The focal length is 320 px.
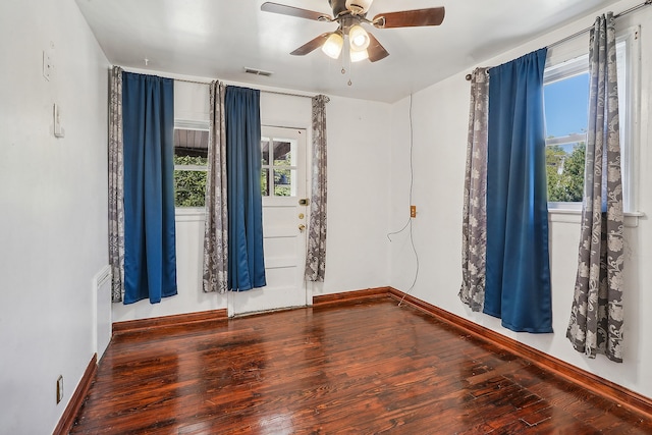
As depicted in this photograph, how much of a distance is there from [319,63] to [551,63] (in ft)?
6.16

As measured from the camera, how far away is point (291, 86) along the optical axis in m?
3.59

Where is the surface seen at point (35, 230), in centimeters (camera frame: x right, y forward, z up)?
(-130, 143, -6)

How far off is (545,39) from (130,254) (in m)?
3.94

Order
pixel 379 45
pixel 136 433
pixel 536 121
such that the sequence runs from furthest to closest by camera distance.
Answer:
pixel 536 121 → pixel 379 45 → pixel 136 433

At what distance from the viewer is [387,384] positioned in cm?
221

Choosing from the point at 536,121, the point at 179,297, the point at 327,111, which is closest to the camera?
the point at 536,121

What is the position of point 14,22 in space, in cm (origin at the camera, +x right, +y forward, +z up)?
(-124, 127, 77)

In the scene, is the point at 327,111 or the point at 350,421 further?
the point at 327,111

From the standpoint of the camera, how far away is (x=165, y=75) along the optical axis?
125 inches

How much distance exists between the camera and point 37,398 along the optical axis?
143 cm

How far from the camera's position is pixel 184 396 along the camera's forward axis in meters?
2.08

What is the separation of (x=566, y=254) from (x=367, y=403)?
180 centimetres

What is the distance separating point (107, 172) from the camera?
9.39 ft

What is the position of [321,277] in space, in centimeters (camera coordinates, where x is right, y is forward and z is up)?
(-5, 380, -71)

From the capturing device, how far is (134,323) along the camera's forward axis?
312cm

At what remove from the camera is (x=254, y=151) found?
342 cm

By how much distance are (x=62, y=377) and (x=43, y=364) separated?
1.04 ft

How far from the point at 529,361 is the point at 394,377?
1.14 metres

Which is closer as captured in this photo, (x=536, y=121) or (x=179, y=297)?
(x=536, y=121)

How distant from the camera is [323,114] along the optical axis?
147 inches

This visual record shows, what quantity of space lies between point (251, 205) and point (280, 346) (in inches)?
57.2

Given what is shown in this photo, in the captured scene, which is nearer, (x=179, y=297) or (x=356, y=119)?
(x=179, y=297)
